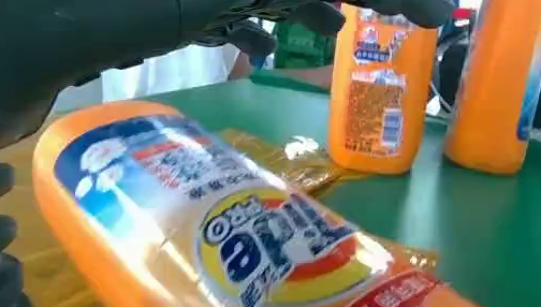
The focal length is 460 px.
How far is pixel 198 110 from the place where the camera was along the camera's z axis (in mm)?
537

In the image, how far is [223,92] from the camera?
2.028 ft

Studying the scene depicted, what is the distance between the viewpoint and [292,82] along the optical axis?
0.68 meters

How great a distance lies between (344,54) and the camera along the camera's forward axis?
14.84 inches
